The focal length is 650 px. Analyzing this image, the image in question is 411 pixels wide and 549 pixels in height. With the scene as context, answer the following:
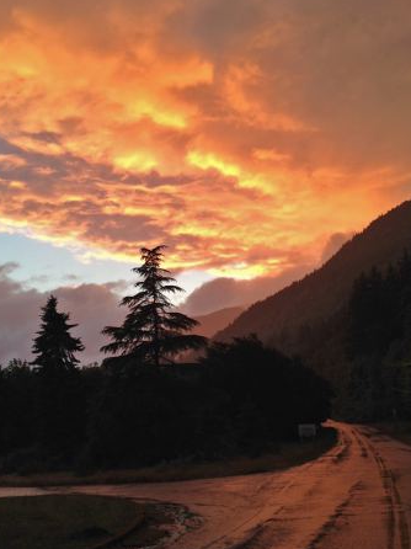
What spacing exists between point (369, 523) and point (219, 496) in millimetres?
9914

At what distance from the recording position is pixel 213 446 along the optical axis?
43504 mm

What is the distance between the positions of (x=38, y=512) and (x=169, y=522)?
4043 mm

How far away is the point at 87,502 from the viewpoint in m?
21.6

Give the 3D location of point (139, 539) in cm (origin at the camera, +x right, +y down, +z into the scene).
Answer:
(-149, 600, 1444)

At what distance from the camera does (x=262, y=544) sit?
496 inches

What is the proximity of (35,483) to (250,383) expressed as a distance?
896 inches

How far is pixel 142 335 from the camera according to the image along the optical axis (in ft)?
149

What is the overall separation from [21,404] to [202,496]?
41177 mm

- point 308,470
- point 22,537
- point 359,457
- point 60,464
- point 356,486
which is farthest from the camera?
point 60,464

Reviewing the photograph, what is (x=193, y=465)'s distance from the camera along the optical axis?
3891 centimetres

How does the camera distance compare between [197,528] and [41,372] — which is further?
[41,372]

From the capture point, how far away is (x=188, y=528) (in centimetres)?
1586

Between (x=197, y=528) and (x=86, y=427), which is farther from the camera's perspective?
(x=86, y=427)

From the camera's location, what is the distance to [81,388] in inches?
2224

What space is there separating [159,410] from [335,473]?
17.1 meters

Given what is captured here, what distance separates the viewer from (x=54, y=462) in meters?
50.6

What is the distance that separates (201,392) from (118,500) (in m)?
24.5

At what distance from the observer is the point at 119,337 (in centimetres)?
4519

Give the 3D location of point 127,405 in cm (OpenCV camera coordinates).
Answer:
(-528, 888, 4352)

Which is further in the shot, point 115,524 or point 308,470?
point 308,470

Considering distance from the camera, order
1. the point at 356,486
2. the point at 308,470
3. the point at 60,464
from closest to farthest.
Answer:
the point at 356,486 → the point at 308,470 → the point at 60,464

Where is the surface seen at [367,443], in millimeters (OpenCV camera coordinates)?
(14231, 14914, 56547)
